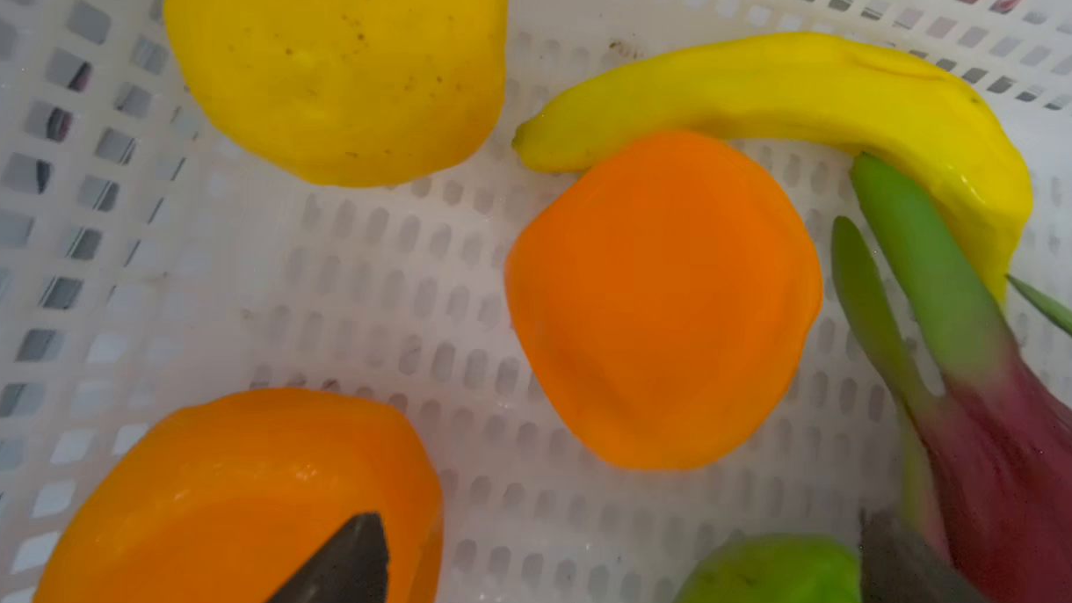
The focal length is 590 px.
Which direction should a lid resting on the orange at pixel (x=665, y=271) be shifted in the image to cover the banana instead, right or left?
Right.

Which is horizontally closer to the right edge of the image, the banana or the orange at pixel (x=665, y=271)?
The banana.

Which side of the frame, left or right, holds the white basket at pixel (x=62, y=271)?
Left.

